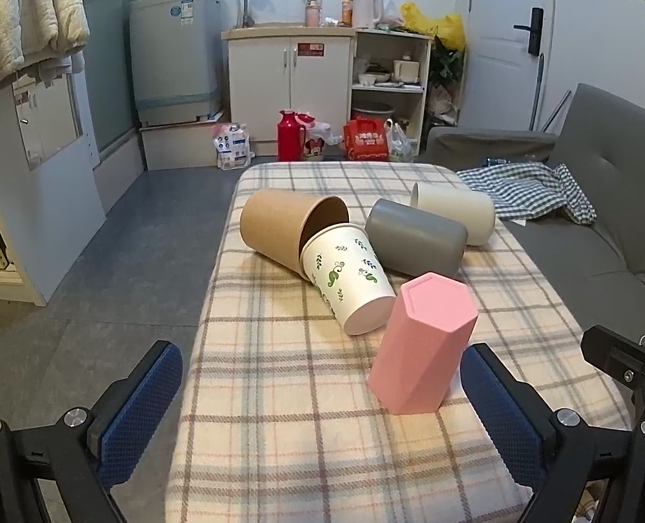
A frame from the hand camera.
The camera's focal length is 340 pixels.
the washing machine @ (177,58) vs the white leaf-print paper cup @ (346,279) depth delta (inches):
48.1
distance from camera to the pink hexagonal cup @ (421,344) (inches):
7.7
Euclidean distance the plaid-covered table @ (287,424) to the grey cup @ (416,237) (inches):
8.3
